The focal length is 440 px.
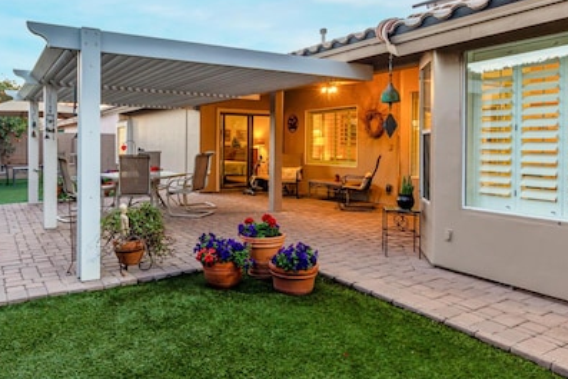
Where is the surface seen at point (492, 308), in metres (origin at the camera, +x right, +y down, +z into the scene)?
(1.67, 0.94, 3.82)

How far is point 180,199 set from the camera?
1001cm

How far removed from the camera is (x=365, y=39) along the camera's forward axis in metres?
5.50

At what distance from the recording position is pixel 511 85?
169 inches

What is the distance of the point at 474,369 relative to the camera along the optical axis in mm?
2844

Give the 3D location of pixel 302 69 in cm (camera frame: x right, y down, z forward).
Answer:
(23, -156, 555)

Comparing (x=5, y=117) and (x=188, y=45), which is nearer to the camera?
(x=188, y=45)

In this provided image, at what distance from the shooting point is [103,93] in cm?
778

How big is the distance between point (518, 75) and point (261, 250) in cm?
296

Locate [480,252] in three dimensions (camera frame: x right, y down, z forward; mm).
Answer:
(1890, 593, 4545)

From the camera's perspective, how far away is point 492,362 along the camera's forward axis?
9.68 ft

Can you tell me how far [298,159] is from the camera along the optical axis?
11.3 metres

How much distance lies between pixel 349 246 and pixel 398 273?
3.80 ft

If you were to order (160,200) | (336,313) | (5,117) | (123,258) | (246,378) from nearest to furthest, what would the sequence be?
(246,378) < (336,313) < (123,258) < (160,200) < (5,117)

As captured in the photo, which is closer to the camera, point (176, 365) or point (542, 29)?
point (176, 365)

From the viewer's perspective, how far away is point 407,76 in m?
8.74

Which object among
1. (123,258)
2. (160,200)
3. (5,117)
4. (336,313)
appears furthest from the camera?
(5,117)

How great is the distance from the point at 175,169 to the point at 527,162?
997cm

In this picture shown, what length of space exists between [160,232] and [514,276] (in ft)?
11.2

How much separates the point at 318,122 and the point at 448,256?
6638 mm

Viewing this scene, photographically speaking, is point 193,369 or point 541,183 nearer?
point 193,369

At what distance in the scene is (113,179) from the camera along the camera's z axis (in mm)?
7454

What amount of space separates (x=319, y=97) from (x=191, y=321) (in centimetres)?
810
